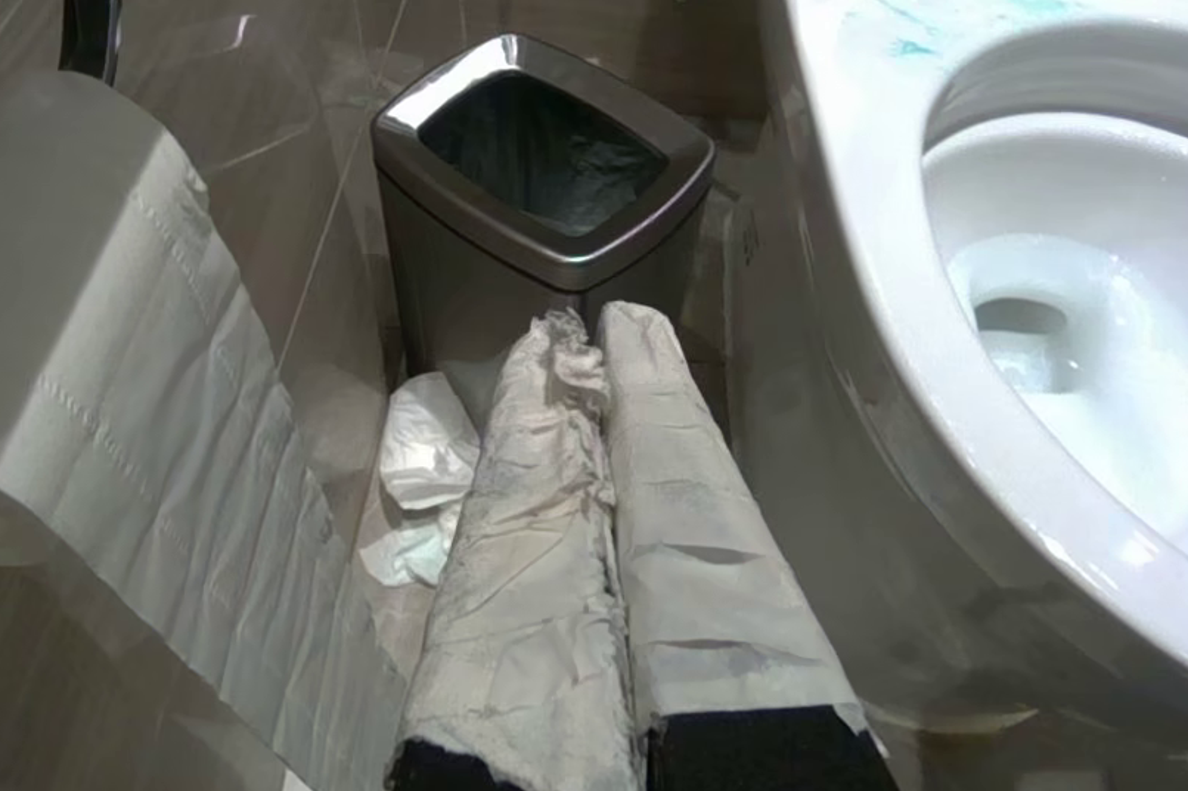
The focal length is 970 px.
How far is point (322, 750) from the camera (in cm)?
41.0
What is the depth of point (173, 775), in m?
0.494
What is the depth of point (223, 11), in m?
0.476
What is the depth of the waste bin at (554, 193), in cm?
75.2
